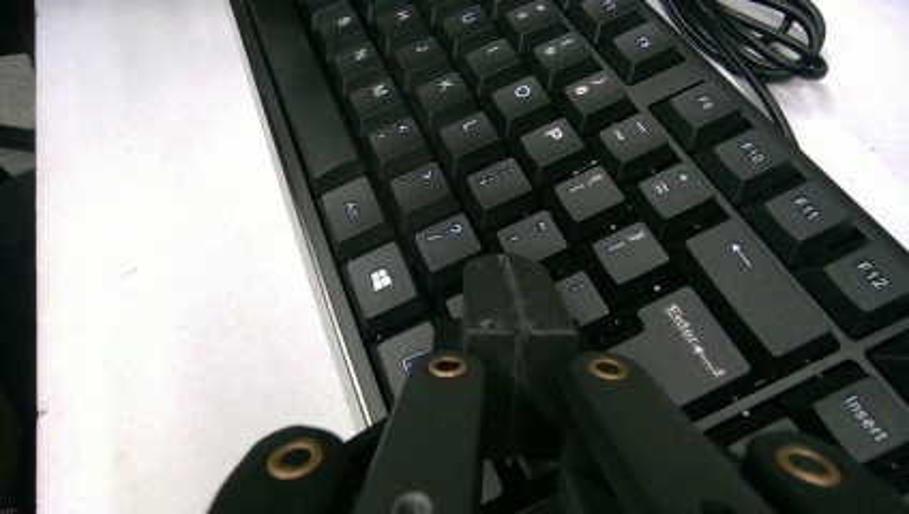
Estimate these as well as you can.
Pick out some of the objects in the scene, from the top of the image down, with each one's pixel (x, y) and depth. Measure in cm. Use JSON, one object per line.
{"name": "black coiled cable", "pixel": [753, 50], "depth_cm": 14.7}
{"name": "black keyboard", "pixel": [684, 236], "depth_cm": 11.3}

